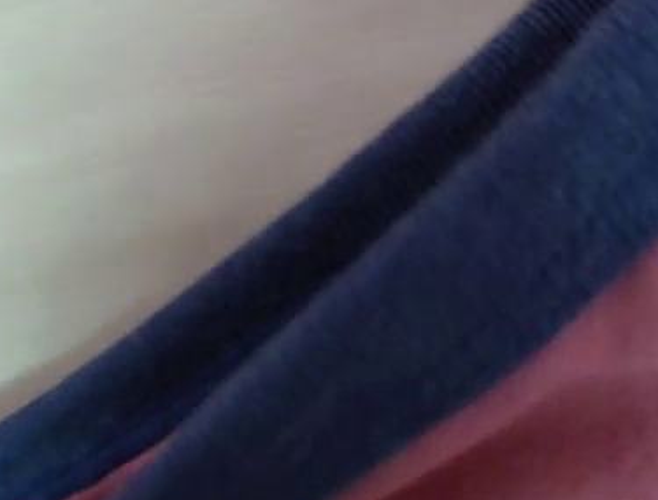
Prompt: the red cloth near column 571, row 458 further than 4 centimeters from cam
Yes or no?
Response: yes

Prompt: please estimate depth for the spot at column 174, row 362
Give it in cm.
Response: roughly 8.6 centimeters

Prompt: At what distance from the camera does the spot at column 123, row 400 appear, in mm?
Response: roughly 86 millimeters

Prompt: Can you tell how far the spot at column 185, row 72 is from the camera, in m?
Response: roughly 0.089 meters

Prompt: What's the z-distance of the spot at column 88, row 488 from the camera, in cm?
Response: roughly 8.7 centimeters

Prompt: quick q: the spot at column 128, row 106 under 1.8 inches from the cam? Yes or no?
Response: no

